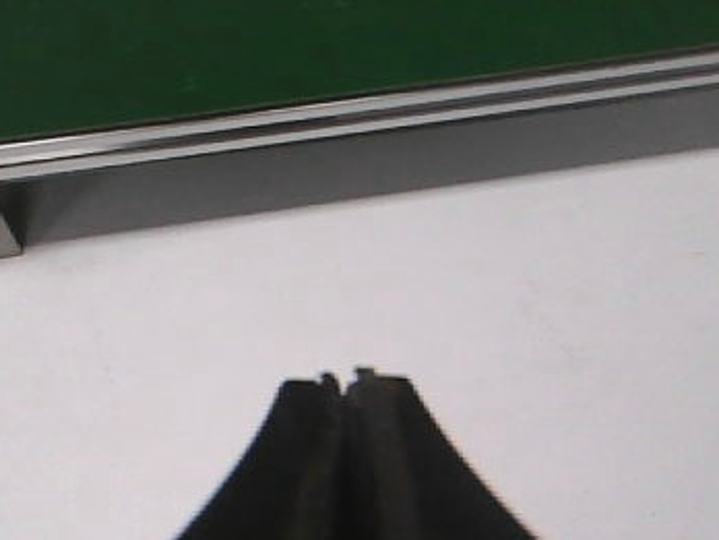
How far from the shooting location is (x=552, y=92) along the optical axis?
1.142ft

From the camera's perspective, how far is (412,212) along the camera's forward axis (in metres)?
0.39

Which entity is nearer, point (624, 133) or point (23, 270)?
point (23, 270)

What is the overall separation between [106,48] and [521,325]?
17.7 centimetres

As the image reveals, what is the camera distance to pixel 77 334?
1.199 feet

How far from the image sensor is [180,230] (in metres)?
0.39

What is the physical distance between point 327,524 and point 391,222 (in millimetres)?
303

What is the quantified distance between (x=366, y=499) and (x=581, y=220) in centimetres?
31.2

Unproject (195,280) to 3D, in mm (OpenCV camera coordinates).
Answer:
(-61, 4, 377)

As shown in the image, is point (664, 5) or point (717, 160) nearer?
point (664, 5)

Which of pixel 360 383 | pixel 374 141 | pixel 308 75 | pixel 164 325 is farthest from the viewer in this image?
pixel 374 141

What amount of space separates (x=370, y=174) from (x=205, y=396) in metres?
0.11

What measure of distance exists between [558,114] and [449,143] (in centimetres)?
4.8

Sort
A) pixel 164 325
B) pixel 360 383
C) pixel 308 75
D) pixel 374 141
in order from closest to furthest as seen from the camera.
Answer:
pixel 360 383
pixel 308 75
pixel 164 325
pixel 374 141

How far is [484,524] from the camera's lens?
87mm

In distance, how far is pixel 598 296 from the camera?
383mm

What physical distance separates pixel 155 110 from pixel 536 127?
0.17 m

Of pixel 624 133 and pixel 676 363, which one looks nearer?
pixel 676 363

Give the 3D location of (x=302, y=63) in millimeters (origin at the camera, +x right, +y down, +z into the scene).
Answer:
(-19, -69, 335)

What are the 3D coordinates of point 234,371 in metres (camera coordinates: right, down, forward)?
(-0.045, 0.036, 0.363)

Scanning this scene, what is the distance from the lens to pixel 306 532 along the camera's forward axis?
0.09 metres

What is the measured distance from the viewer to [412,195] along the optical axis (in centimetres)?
39.7

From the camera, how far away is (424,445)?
4.00 inches
